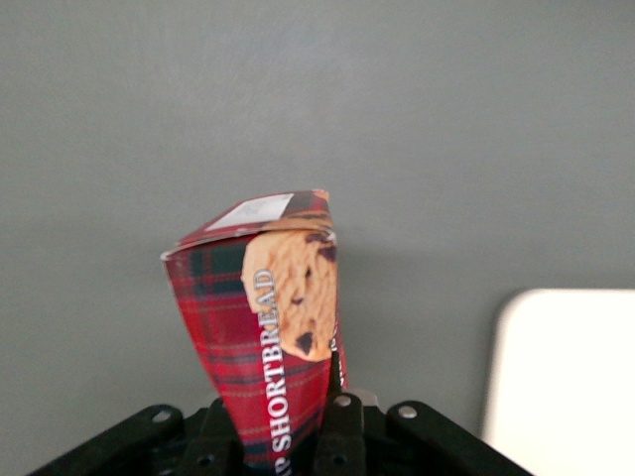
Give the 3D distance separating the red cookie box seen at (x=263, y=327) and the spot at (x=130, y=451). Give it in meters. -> About 0.053 metres
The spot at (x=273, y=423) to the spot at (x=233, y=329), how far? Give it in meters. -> About 0.024 metres
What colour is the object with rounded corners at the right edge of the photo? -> The object at the right edge is white.
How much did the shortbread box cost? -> I can't tell the price of the shortbread box from this photo.
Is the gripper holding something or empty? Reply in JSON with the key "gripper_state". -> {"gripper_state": "holding something"}
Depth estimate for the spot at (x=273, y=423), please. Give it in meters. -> About 0.084 metres
